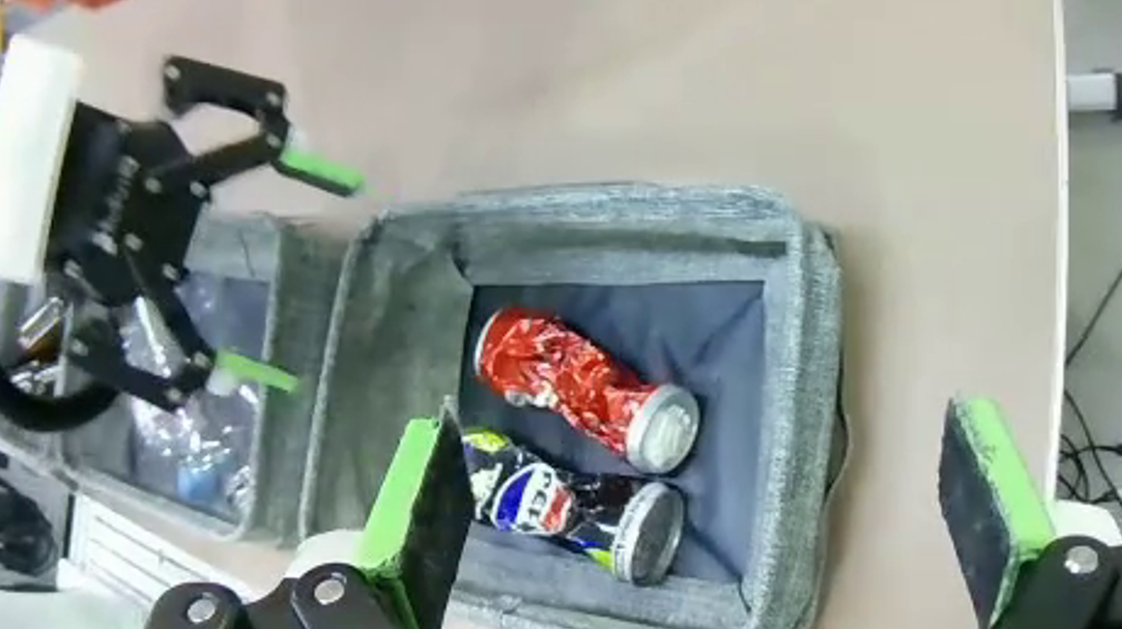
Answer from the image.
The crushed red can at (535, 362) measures 4.4 centimetres across.
